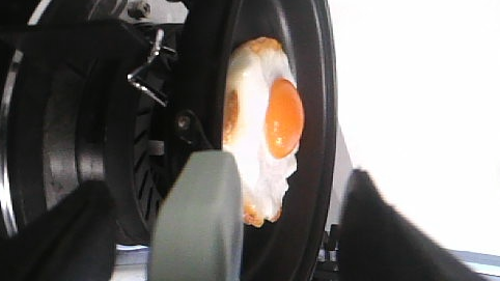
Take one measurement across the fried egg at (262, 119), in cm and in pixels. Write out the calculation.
True size ~ 9.1 cm
Edge pixels: (258, 226), (266, 38)
Apparent size = sqrt((266 - 258)**2 + (226 - 38)**2) = 188 px
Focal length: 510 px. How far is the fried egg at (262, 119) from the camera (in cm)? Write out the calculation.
Distance from the camera = focal length * true size / apparent size = 510 * 9.1 / 188 = 24.7 cm
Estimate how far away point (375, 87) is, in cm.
65.2
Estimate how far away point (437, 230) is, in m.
1.05
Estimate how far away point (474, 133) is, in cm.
69.2
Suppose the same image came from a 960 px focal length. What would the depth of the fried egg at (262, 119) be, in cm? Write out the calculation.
Distance from the camera = focal length * true size / apparent size = 960 * 9.1 / 188 = 46.5 cm
